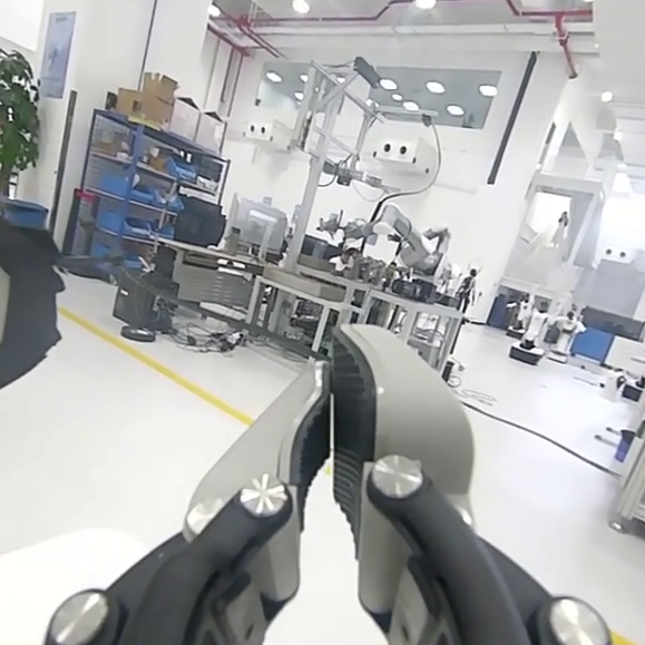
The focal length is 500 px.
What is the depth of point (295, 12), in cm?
656.7
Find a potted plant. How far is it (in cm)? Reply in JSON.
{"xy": [5, 107], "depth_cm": 472.1}
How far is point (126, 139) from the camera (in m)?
4.673
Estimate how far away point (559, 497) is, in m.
2.990
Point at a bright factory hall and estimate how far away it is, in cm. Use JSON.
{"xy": [599, 132], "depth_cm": 655.0}
